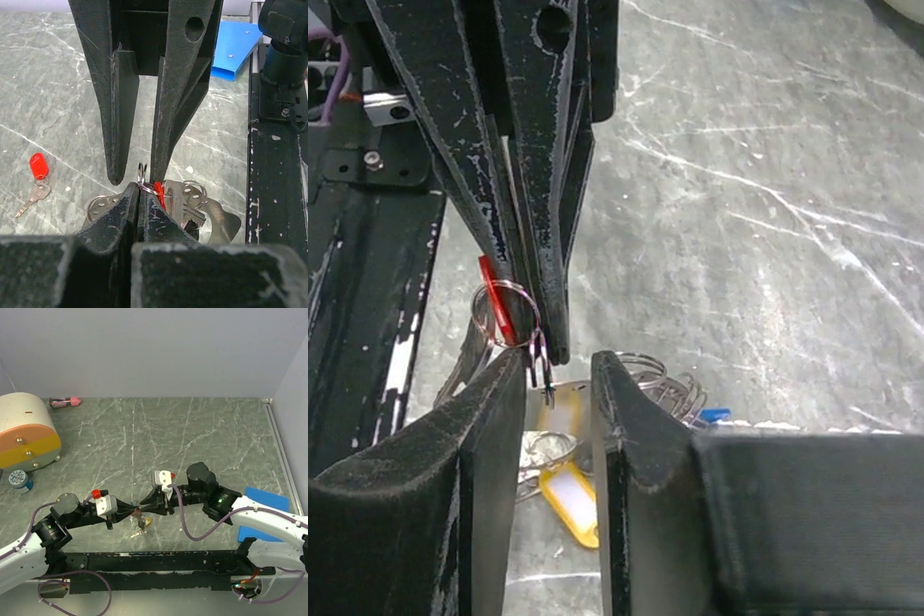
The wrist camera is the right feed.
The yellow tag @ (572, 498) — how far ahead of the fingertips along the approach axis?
2.8 centimeters
